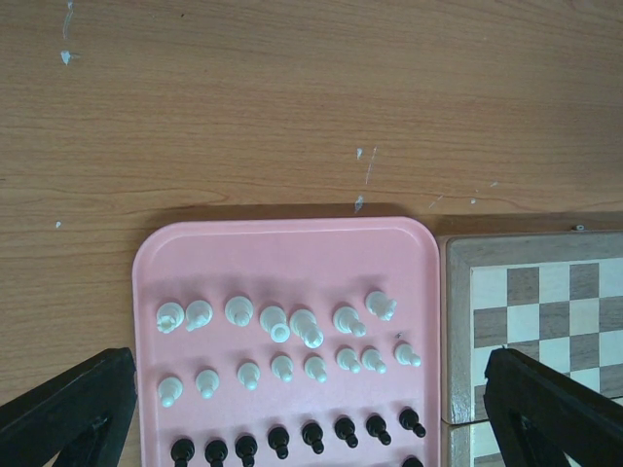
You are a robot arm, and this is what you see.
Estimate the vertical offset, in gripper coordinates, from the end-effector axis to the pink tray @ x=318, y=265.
down: 2.7 inches
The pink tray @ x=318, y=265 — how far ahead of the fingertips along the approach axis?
6.9 inches
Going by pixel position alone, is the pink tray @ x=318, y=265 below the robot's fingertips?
no
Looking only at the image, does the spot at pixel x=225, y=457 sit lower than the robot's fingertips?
yes
